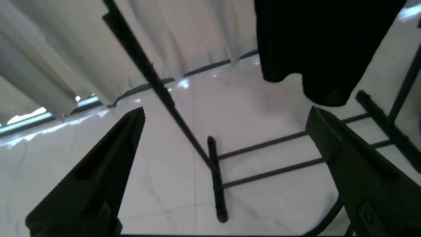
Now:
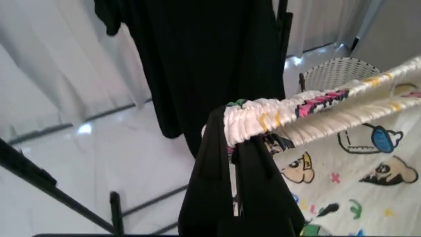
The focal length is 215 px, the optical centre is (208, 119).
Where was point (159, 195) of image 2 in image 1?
[254, 145]
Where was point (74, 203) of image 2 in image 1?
[185, 128]
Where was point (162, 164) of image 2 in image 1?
[257, 117]
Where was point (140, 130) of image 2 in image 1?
[234, 85]
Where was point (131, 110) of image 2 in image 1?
[225, 67]
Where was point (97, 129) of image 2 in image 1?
[194, 84]
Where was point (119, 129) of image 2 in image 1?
[214, 84]
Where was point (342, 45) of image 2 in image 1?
out of view
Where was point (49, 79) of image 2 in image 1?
[158, 35]
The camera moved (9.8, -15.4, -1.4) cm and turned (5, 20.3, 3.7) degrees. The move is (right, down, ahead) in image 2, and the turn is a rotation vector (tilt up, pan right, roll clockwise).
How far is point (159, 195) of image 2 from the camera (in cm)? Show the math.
Same point in image 1: (254, 145)
Lens distortion: small
With the camera's turn undone = (254, 145) rotated by (-5, -20.3, -3.7) degrees = (179, 163)
Parallax in y = 163 - 195 = -32 px
Pixels from centre = 163 - 119 = 44 px
Depth = (focal length * move down - pixels from centre * move ahead) / parallax = (215 * (-15.4) - 44 * (-1.4)) / (-32) = (-3311 - (-61.6)) / (-32) = -3249.4 / (-32) = 101.5 cm
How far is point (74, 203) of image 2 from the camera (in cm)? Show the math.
Same point in image 1: (185, 128)
Lens distortion: small
With the camera's turn undone = (185, 128) rotated by (-5, -20.3, -3.7) degrees = (102, 153)
Parallax in y = 153 - 203 = -50 px
Pixels from centre = 153 - 119 = 34 px
Depth = (focal length * move down - pixels from centre * move ahead) / parallax = (215 * (-15.4) - 34 * (-1.4)) / (-50) = (-3311 - (-47.6)) / (-50) = -3263.4 / (-50) = 65.3 cm
